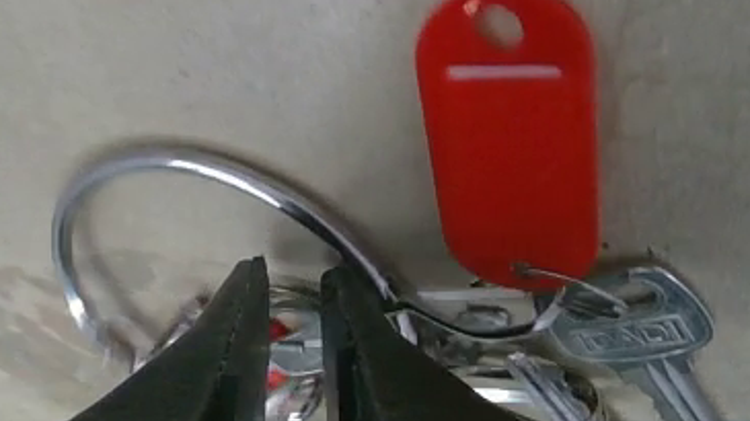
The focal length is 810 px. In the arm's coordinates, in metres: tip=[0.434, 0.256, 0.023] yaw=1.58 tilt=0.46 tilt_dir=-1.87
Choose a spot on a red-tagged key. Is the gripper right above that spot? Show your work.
Red-tagged key: pixel (504, 56)
Where the gripper would land: (290, 256)
Gap right in the image ~ 0.032 m
Gap up in the image ~ 0.057 m
Image right, in the arm's axes = (cos(yaw), sin(yaw)) = (cos(1.58), sin(1.58)) = (-0.009, 1.000)
Image up, in the arm's axes = (-sin(yaw), cos(yaw)) = (-1.000, -0.009)
Move = gap right * image right + gap up * image up = 0.032 * (-0.009, 1.000) + 0.057 * (-1.000, -0.009) = (-0.057, 0.031) m
Target = tip + move = (0.434, 0.256) + (-0.057, 0.031) = (0.377, 0.287) m
Distance to move = sqrt((-0.057)**2 + 0.031**2) = 0.065 m
Lined up (within 0.02 m)? 0.065 >= 0.02, so no
